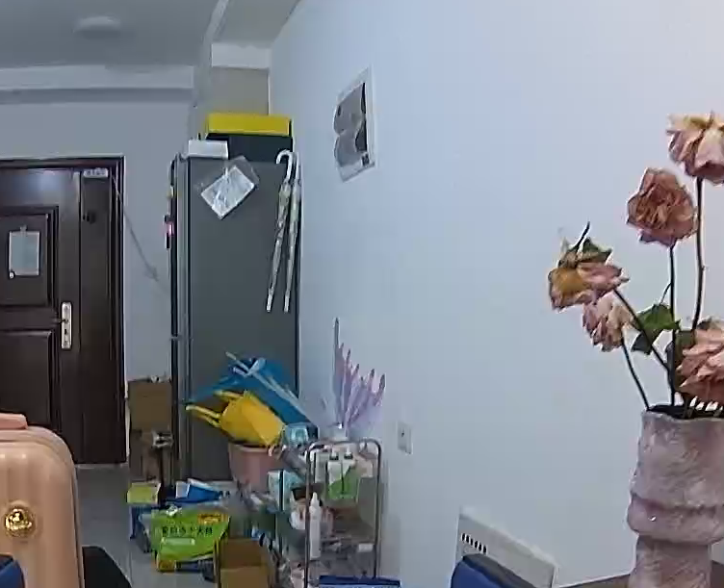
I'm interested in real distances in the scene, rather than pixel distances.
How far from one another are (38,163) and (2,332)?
1170mm

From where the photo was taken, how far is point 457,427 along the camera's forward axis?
1798mm

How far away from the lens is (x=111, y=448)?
14.839 feet

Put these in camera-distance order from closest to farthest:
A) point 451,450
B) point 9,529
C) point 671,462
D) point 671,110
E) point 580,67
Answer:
point 9,529 → point 671,462 → point 671,110 → point 580,67 → point 451,450

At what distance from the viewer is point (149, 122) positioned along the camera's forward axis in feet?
15.350

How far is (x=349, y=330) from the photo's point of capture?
2.589m

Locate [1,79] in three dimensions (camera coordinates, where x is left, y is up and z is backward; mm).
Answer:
(2272, 1474, -4127)

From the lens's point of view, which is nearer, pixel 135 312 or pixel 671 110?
pixel 671 110

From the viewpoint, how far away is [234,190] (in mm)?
3146

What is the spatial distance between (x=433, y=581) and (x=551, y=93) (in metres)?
1.275

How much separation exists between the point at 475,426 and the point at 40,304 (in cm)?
361.3

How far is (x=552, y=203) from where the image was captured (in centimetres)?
141.2

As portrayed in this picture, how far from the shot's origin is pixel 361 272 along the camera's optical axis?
2.490m

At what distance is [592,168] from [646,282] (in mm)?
256

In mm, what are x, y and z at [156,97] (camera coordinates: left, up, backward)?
(1343, 1358, -4614)

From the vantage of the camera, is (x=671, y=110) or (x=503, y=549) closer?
(x=671, y=110)

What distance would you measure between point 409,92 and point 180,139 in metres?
3.039

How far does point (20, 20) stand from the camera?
3436 millimetres

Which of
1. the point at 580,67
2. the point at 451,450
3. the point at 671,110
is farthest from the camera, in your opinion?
the point at 451,450

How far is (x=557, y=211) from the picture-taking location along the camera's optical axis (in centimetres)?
139.5

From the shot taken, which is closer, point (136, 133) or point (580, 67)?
point (580, 67)

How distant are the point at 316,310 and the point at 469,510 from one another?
143.7 centimetres

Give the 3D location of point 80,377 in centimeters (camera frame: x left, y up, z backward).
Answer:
(185.6, -53.5, -447.8)
